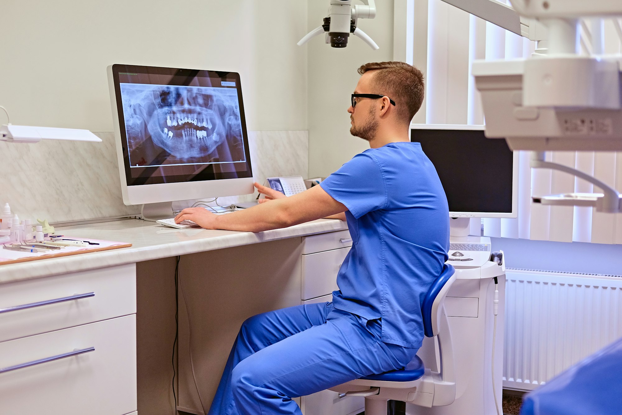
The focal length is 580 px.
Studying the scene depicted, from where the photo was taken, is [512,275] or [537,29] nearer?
[537,29]

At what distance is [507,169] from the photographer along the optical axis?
2.26 meters

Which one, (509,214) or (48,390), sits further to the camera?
(509,214)

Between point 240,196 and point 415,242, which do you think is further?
point 240,196

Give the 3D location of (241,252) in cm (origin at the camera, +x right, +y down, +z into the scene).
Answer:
(-25, 16, 210)

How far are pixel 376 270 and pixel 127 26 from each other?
1.29 m

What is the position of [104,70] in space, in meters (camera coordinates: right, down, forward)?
(-0.73, -0.48, 2.06)

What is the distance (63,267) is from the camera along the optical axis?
1.34 meters

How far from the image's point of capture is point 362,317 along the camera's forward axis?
5.33ft

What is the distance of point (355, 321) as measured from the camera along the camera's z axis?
5.36 feet

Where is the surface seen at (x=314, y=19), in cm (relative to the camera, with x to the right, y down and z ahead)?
(2, -94, 292)

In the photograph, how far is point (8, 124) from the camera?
1539 mm

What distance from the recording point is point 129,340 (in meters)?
1.50

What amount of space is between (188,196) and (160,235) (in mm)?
334

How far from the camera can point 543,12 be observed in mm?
787

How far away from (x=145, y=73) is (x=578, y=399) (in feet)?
5.20

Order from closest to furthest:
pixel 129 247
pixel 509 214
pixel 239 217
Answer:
1. pixel 129 247
2. pixel 239 217
3. pixel 509 214

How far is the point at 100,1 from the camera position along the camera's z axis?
2041mm

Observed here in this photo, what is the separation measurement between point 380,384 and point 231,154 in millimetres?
1040

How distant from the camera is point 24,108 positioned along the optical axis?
6.01 ft

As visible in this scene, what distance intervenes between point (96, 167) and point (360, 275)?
3.35ft

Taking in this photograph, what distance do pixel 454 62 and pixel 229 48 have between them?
3.23ft

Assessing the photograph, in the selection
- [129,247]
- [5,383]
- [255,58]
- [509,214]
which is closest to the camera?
[5,383]
